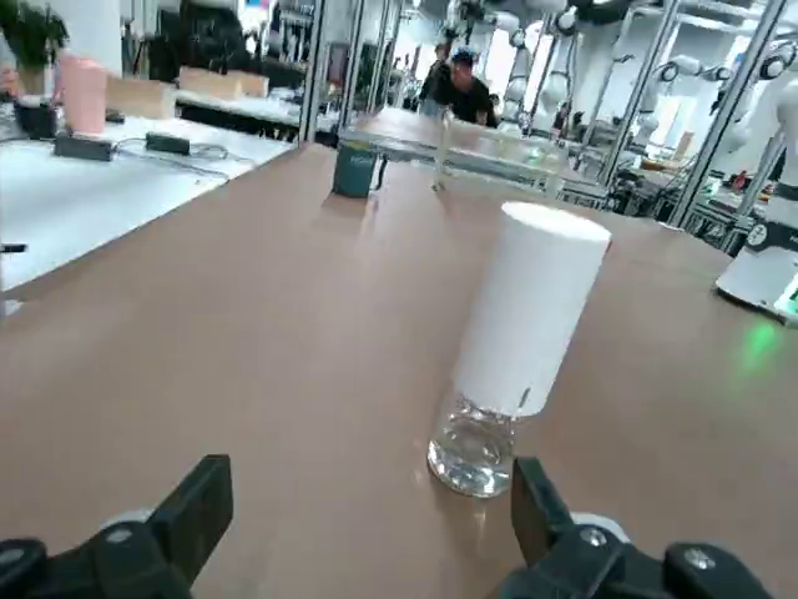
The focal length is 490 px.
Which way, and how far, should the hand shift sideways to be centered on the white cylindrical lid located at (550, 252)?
8.1 cm right
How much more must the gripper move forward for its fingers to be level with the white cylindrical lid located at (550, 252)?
9.7 cm
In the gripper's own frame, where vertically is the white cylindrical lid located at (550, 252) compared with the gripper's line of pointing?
6.6 cm up
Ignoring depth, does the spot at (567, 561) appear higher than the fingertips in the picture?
no
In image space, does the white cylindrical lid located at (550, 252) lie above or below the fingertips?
above
